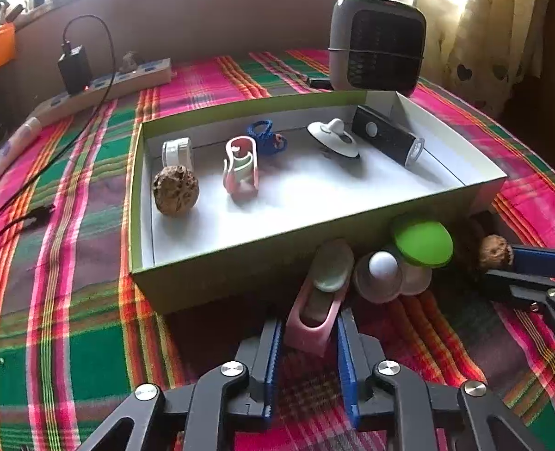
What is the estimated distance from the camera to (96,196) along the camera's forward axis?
191 millimetres

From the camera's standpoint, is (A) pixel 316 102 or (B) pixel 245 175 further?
(A) pixel 316 102

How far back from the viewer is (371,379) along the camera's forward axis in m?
0.070

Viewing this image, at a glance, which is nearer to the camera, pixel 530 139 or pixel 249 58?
pixel 249 58

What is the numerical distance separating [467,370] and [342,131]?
0.181 metres

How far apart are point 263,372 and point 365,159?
7.38 inches

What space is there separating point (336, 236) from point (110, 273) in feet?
0.417

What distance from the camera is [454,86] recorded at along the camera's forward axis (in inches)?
24.53

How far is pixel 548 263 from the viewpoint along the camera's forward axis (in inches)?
4.45

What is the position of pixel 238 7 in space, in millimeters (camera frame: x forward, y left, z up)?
(445, 90, 435)

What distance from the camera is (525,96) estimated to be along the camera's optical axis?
637mm

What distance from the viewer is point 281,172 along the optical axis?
20.2cm

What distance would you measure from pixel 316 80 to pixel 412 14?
15.4cm

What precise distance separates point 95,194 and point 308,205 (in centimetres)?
16.6

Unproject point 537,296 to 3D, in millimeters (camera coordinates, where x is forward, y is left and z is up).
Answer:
(95, -128, -34)

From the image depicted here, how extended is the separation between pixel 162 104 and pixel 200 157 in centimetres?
14.9

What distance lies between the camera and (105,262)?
0.149 metres

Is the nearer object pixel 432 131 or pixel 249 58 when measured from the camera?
pixel 432 131

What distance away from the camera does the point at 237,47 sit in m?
0.500

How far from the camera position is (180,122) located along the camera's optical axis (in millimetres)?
206

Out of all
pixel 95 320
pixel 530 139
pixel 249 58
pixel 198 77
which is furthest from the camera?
pixel 530 139

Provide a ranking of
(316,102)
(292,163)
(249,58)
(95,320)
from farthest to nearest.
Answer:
(249,58) → (316,102) → (292,163) → (95,320)

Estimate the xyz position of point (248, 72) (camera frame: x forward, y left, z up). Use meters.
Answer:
(0.382, 0.048, 0.227)
